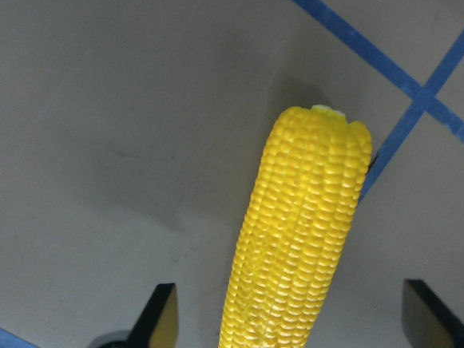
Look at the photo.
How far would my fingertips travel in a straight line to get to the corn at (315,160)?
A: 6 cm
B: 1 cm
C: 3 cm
A
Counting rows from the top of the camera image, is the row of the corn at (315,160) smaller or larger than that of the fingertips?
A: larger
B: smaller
B
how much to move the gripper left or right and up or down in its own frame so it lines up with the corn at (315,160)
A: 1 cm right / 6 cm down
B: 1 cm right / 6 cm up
B
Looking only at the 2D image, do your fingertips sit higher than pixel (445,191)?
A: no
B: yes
A
